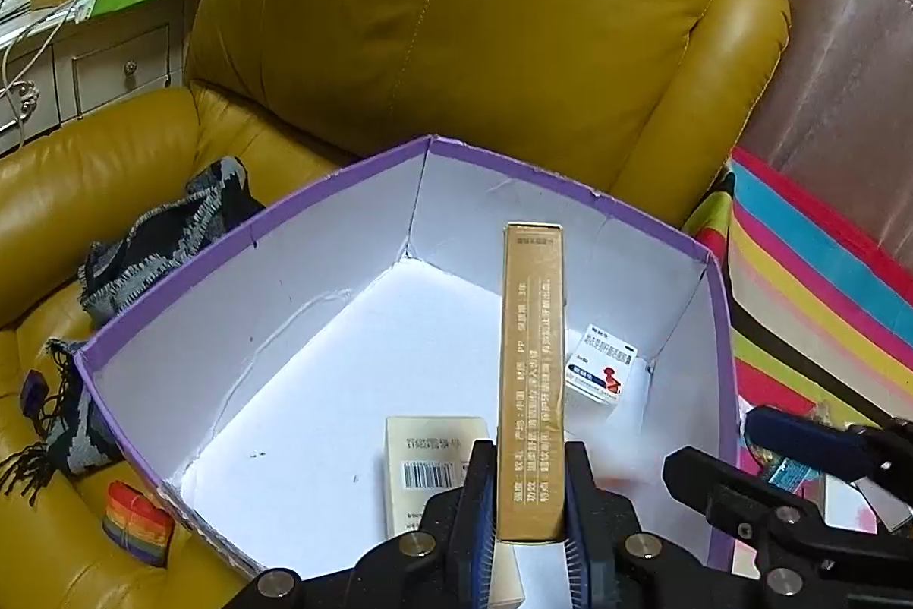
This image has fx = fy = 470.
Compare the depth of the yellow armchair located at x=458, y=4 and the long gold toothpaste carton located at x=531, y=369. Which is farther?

yellow armchair

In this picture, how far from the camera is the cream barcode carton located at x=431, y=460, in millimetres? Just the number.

206

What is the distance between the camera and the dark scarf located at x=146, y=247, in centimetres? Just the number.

35.9

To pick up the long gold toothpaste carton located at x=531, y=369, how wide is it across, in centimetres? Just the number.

1.5

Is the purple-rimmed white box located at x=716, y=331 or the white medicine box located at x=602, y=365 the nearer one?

purple-rimmed white box

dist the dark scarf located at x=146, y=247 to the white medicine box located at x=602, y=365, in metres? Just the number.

0.457

